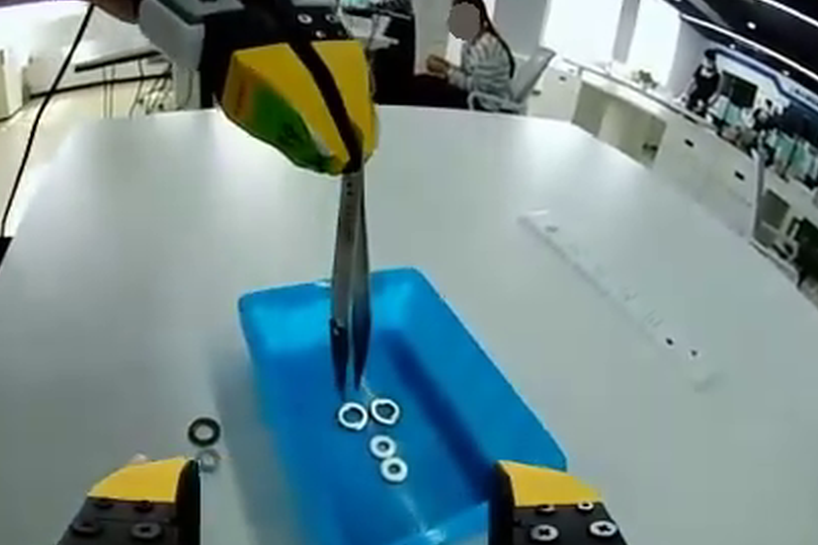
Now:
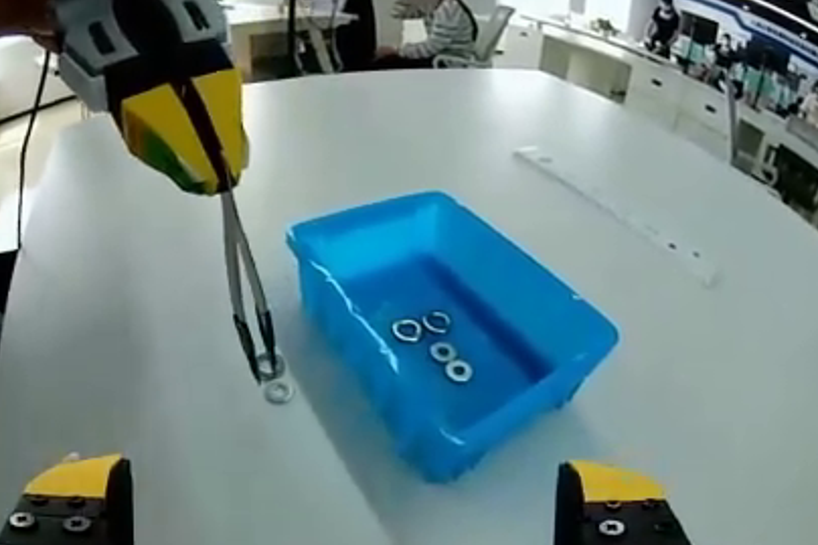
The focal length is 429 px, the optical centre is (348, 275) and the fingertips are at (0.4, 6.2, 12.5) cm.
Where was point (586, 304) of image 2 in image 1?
[536, 420]
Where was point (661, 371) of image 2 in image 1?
[627, 480]
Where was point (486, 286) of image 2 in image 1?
[445, 377]
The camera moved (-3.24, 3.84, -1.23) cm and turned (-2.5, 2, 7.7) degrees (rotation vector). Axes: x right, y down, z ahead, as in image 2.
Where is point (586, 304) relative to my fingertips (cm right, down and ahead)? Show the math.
Same point in image 1: (536, 420)
Lens distortion: too large to triangulate
Estimated depth ≈ 20.7 cm
Right of the camera ≈ 12.9 cm
Down from the camera ≈ 1.6 cm
From the fingertips = (right, down, depth) - fingertips = (12.9, 1.6, 20.7) - (0.4, 6.2, 12.5) = (12.5, -4.6, 8.2) cm
Would closing now pinch that exact spot? no
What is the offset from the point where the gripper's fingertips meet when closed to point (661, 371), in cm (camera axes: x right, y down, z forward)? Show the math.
Same point in image 1: (627, 480)
Lens distortion: too large to triangulate
Estimated depth ≈ 23.3 cm
Right of the camera ≈ 21.5 cm
Down from the camera ≈ 6.7 cm
From the fingertips = (right, down, depth) - fingertips = (21.5, 6.7, 23.3) - (0.4, 6.2, 12.5) = (21.1, 0.5, 10.8) cm
Would closing now pinch that exact spot? no
